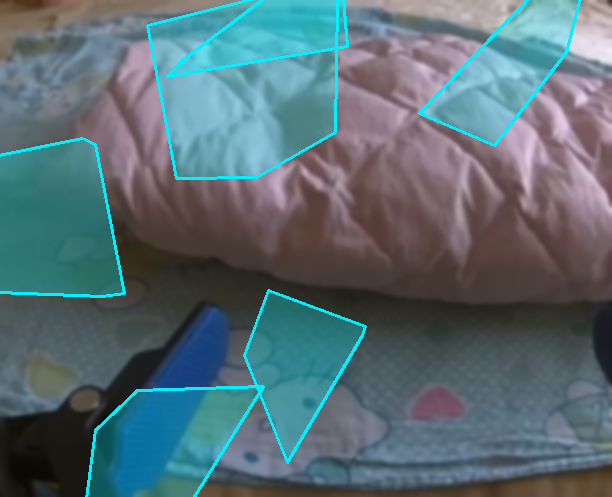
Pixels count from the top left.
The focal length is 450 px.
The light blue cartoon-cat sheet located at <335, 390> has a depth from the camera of 24.6 cm.
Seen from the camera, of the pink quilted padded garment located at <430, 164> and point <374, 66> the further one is point <374, 66>.
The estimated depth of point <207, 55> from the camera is 30.5 cm.
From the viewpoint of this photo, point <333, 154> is 23.6 cm away.
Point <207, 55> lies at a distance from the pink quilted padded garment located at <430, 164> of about 18.7 cm.
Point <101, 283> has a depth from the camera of 28.2 cm.
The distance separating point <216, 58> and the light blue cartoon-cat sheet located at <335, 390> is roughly 23.5 cm.
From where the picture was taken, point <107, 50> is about 55.5 cm away.
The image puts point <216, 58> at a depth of 30.1 cm.
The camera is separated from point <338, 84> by 27.2 cm.
